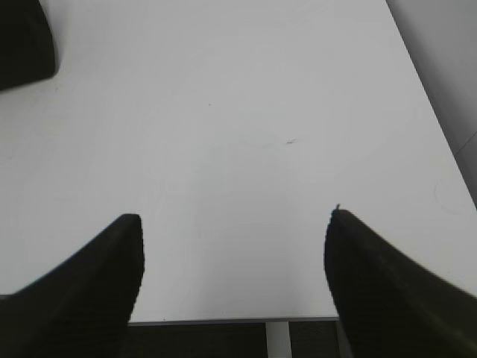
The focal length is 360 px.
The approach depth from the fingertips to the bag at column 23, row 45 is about 304 millimeters.
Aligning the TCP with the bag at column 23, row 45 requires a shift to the left.
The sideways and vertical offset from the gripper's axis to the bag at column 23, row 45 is 214 millimeters left and 29 millimeters up.
